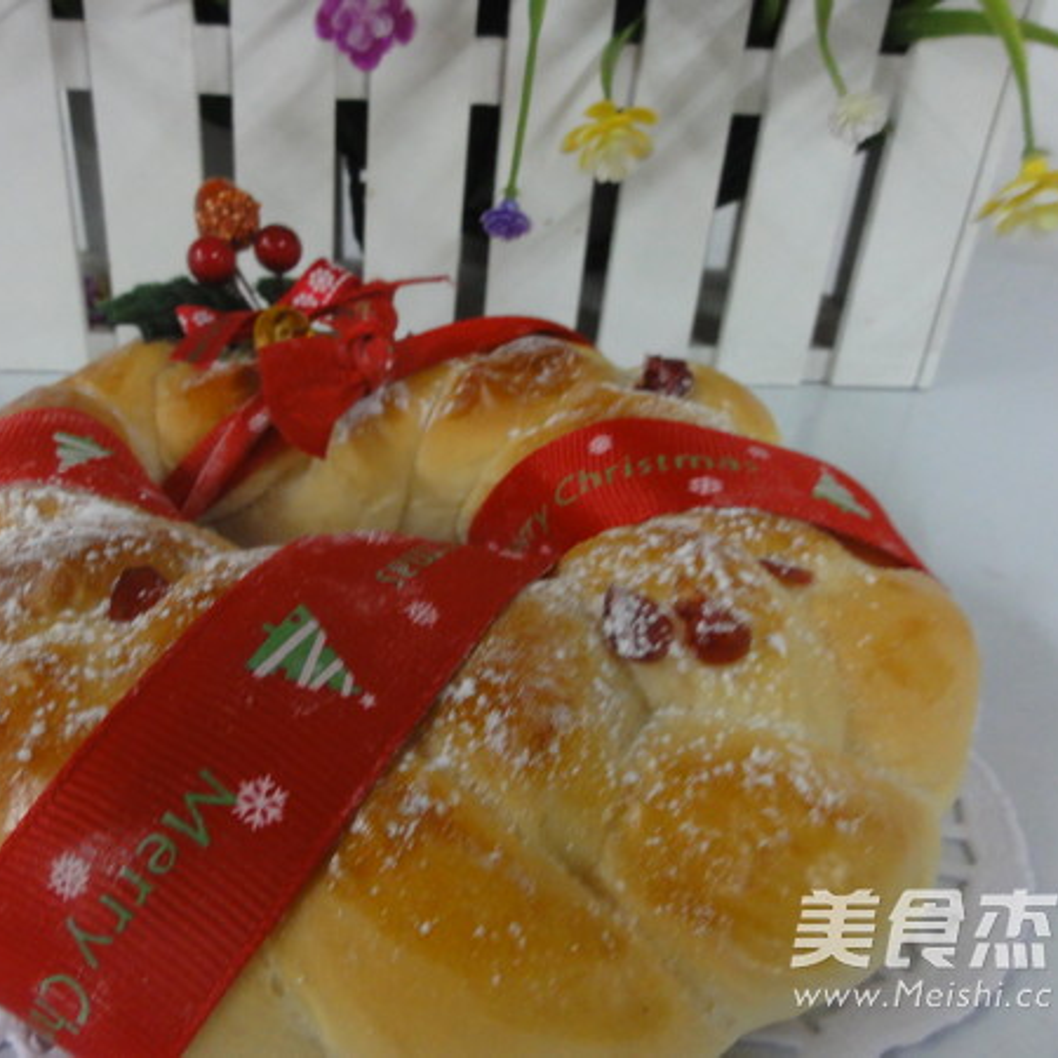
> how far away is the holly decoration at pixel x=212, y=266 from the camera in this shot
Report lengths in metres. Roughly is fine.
roughly 0.39 m
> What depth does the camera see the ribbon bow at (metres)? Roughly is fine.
roughly 0.38 m
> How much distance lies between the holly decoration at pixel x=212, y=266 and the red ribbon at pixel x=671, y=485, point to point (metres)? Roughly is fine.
roughly 0.11 m
